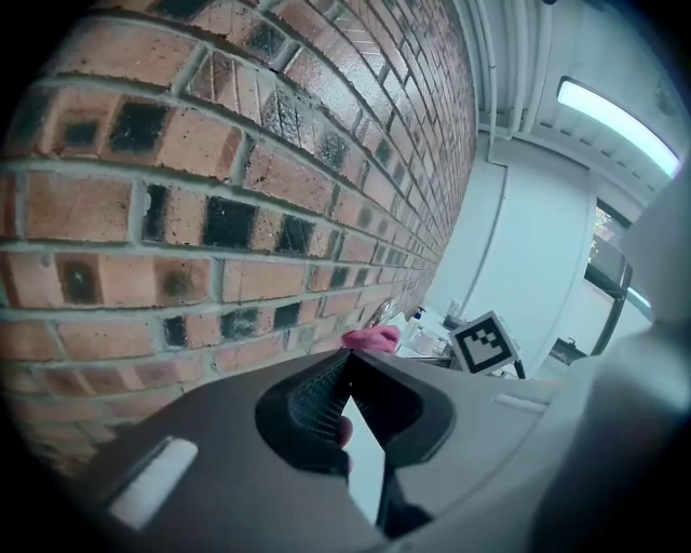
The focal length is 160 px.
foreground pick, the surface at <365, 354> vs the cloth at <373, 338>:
surface at <365, 354>
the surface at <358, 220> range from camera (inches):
10.6
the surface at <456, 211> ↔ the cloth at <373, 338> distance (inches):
52.1
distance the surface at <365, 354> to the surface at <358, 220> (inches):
8.8
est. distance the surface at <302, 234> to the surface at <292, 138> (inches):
4.3
